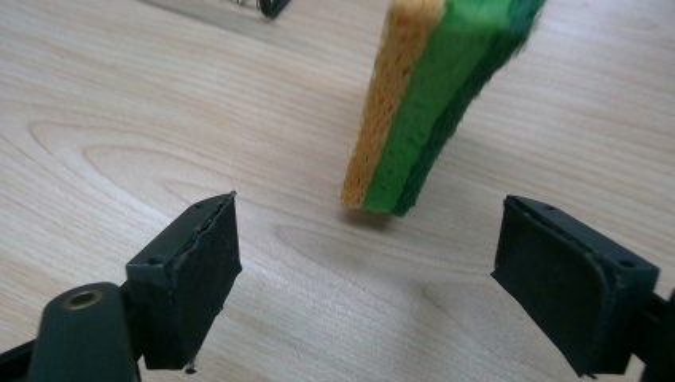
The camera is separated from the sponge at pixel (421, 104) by 9 centimeters.
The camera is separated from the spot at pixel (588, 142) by 17 centimeters.
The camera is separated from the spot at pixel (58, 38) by 18 centimeters.
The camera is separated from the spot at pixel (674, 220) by 15 centimeters.
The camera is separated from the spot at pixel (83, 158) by 14 centimeters.
